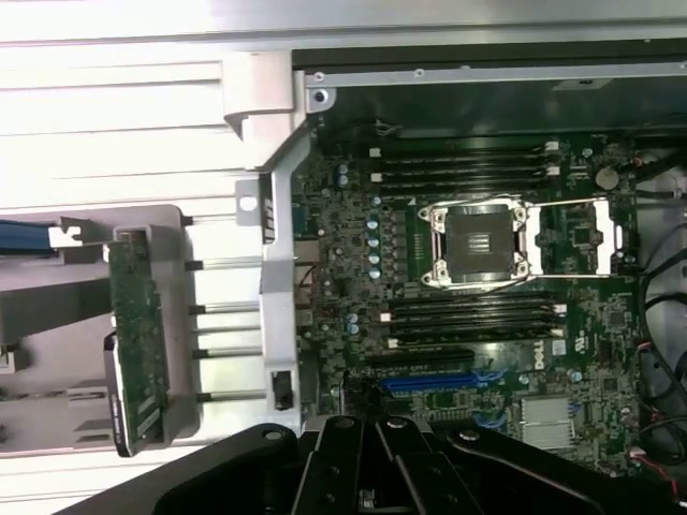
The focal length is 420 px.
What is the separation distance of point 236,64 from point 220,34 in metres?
0.198

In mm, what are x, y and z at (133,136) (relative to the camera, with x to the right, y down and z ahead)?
(-184, -111, 370)

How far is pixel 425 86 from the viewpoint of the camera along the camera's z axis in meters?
0.215

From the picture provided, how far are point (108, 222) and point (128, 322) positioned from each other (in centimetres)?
11.2

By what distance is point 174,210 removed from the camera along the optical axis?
0.368m

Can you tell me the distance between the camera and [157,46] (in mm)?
367

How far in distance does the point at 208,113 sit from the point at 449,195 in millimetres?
222

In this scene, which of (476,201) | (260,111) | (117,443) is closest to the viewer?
(260,111)

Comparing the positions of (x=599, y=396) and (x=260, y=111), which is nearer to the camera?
(x=260, y=111)

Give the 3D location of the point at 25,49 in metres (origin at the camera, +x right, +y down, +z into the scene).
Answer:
(-0.278, -0.186, 0.366)

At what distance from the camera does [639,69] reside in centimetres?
21.2

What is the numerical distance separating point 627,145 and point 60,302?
469 millimetres

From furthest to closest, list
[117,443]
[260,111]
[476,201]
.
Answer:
[476,201]
[117,443]
[260,111]

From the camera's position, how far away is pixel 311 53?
20.6cm

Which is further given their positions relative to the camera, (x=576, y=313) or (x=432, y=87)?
(x=576, y=313)

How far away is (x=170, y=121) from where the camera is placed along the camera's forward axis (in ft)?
1.214

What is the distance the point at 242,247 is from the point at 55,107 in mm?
205

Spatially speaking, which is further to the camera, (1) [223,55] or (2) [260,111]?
(1) [223,55]

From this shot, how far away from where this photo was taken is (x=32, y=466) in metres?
0.375

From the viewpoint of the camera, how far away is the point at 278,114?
209 mm

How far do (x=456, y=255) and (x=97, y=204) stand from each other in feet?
1.046

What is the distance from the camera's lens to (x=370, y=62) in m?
0.208

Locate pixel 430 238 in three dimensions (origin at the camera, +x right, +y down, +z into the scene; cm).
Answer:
(7.5, -2.0, 35.9)
